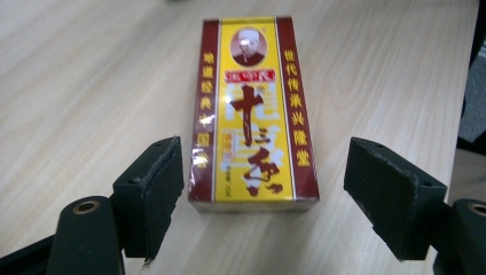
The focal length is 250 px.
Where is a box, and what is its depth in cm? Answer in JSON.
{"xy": [253, 171], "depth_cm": 11.2}
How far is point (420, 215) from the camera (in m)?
0.065
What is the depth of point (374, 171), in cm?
8.1
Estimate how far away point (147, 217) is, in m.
0.065
